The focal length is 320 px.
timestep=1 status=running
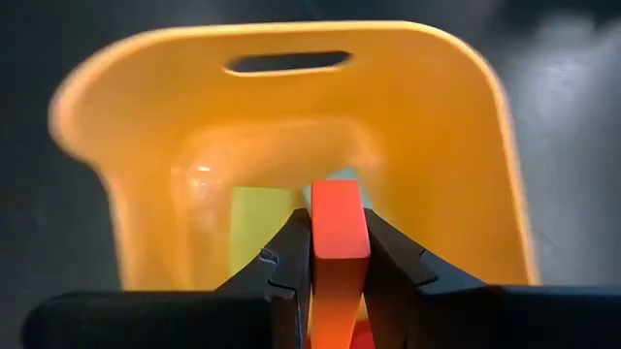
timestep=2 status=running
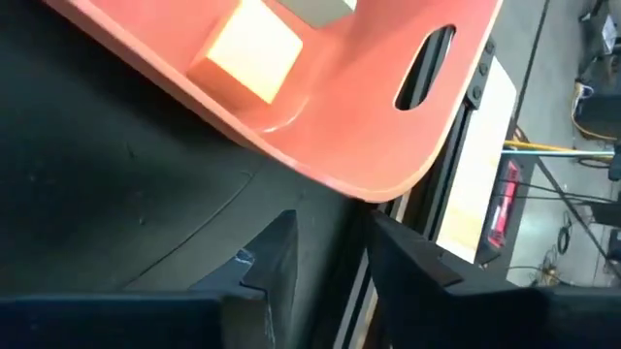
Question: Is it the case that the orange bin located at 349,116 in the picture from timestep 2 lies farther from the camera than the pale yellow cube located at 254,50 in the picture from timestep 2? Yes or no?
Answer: Yes

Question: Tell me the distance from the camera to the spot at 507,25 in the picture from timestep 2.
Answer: Estimated at 2102 mm.

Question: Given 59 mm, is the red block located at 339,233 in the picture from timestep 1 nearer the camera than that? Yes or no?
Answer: No

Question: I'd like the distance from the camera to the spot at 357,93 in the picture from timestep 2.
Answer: Around 154 mm.

